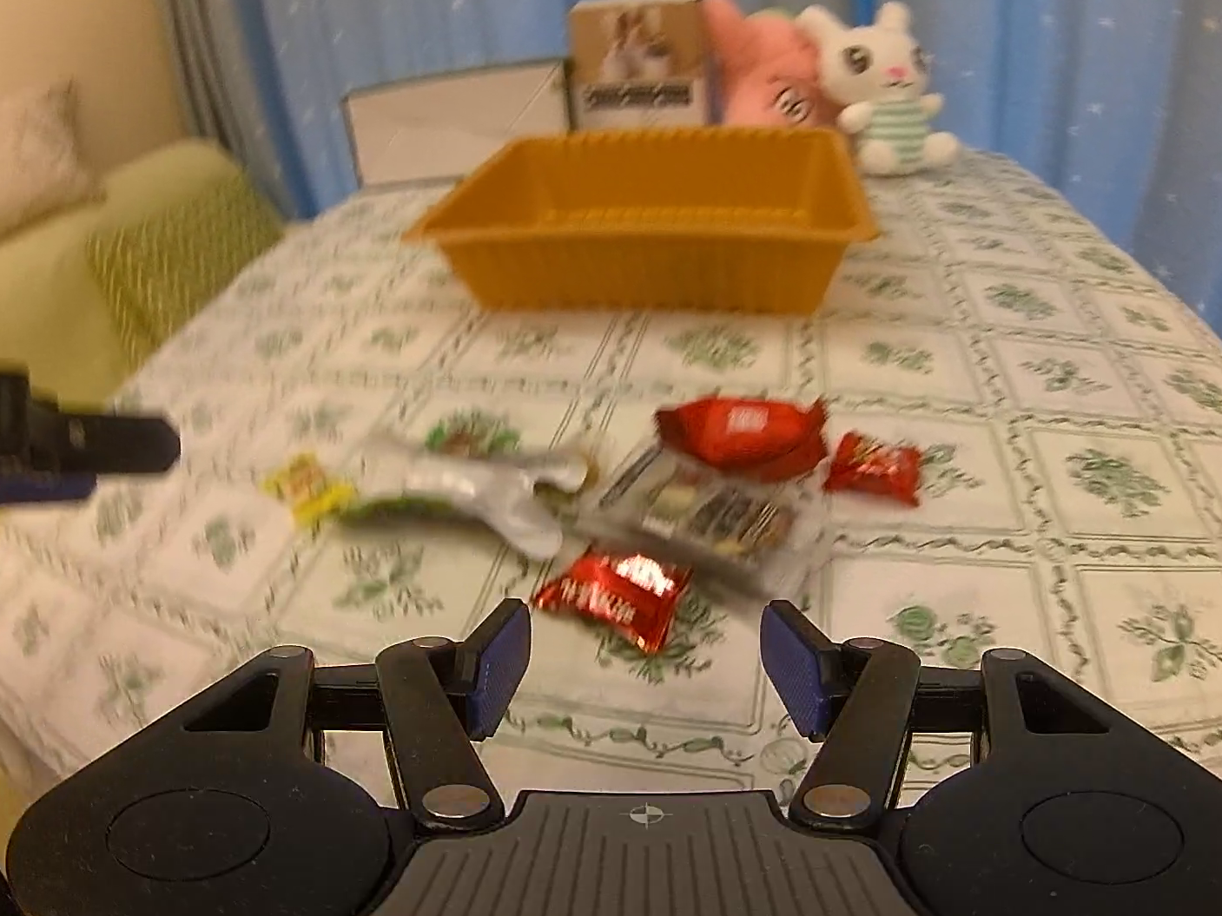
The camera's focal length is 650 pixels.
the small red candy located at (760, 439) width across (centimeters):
3
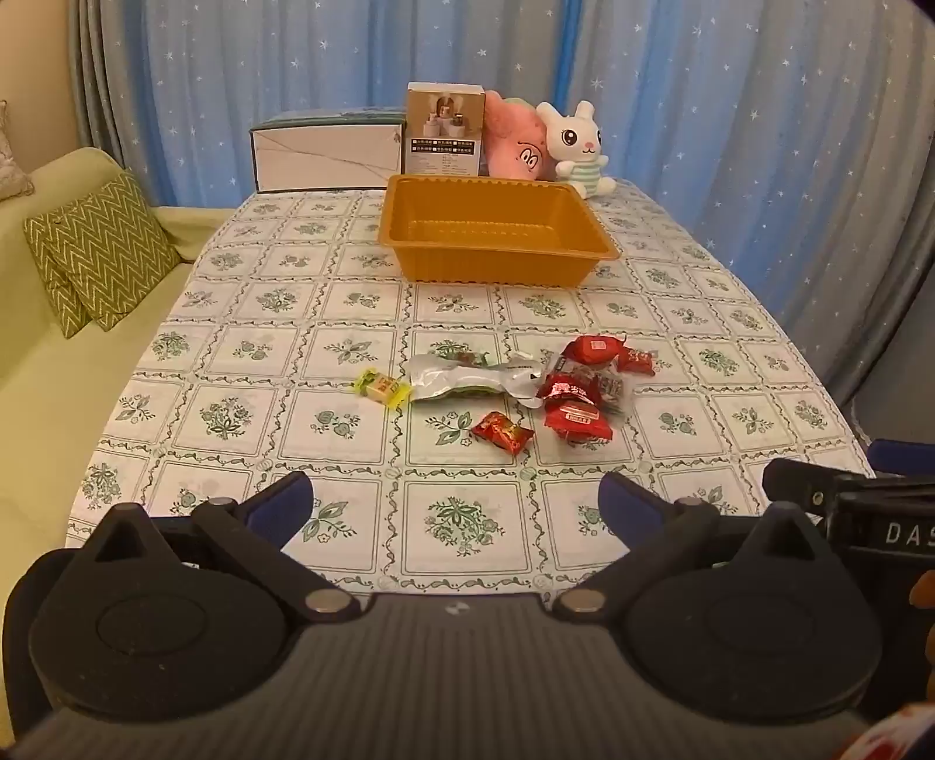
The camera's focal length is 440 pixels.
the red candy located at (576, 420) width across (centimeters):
3
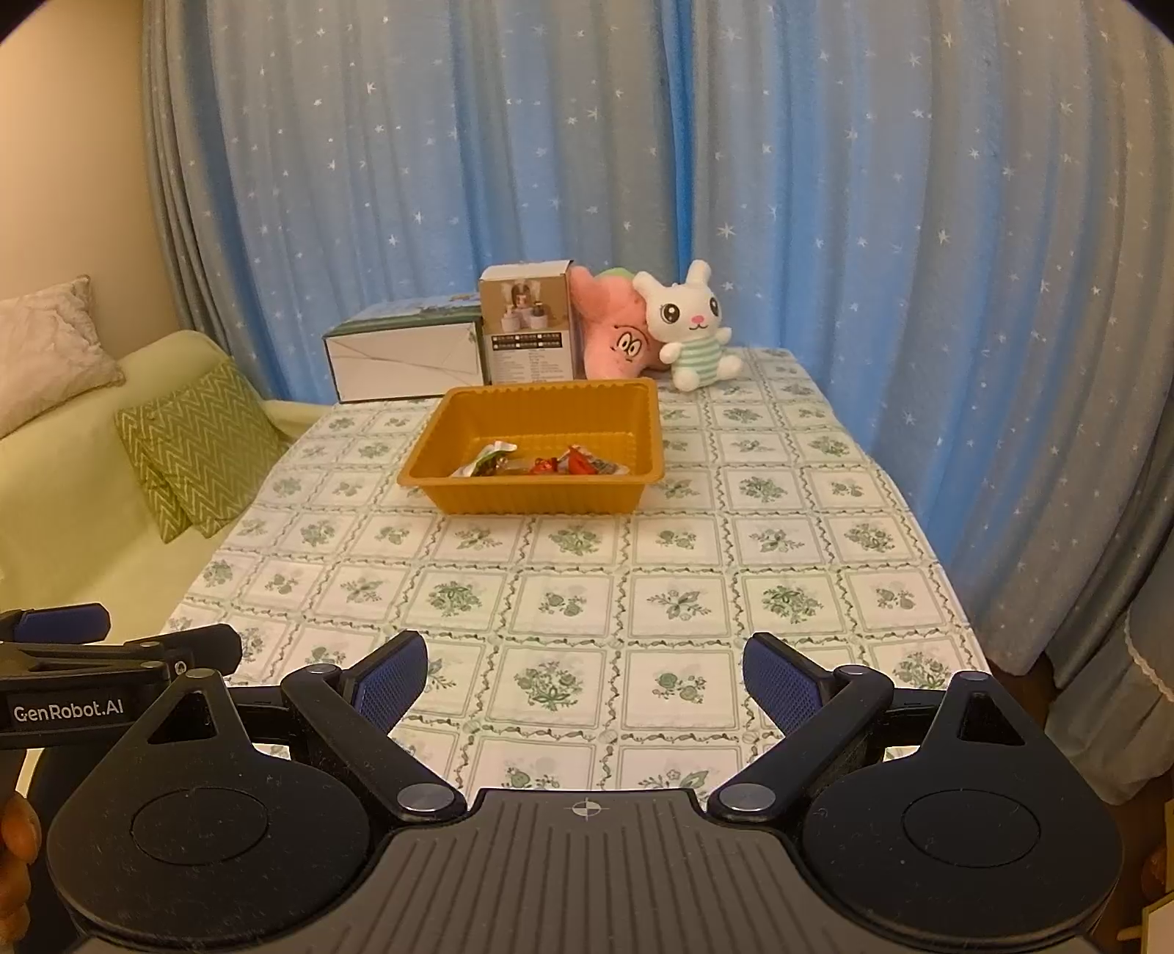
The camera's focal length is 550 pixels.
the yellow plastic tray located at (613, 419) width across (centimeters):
27
